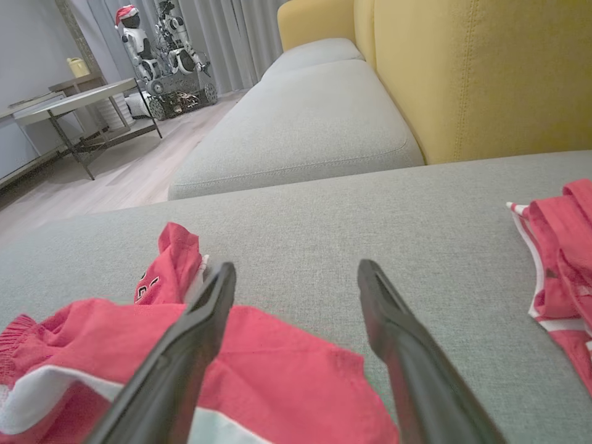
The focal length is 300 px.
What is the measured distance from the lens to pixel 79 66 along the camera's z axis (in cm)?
269.9

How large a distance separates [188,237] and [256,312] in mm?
114

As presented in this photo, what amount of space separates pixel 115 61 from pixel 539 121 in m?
4.226

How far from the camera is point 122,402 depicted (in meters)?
0.056

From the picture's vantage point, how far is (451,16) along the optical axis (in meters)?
0.453

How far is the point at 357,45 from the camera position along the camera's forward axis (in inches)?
82.95

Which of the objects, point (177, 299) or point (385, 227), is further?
point (385, 227)

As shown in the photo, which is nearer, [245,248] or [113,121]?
[245,248]

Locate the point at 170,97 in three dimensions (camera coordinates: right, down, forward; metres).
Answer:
(-1.271, -1.261, 3.146)

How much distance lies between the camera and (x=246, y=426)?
0.160 meters

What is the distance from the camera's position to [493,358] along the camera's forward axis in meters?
0.181

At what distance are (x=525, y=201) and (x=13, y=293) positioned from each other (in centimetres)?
59.1

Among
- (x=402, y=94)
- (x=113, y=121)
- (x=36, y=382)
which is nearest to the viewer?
(x=36, y=382)

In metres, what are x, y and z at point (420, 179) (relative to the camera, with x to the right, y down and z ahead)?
(0.154, -0.052, 0.382)

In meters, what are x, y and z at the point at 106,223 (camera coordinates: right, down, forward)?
(-0.302, 0.002, 0.479)

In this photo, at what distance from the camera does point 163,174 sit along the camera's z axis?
1786 millimetres

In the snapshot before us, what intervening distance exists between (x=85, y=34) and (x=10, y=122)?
1608mm

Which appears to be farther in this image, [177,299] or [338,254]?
[338,254]

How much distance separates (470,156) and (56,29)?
3841 mm

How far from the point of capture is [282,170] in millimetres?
612

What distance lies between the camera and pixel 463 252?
256 millimetres

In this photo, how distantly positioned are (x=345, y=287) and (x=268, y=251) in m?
0.093

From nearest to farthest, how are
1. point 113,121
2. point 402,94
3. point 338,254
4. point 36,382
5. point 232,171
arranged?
point 36,382, point 338,254, point 232,171, point 402,94, point 113,121
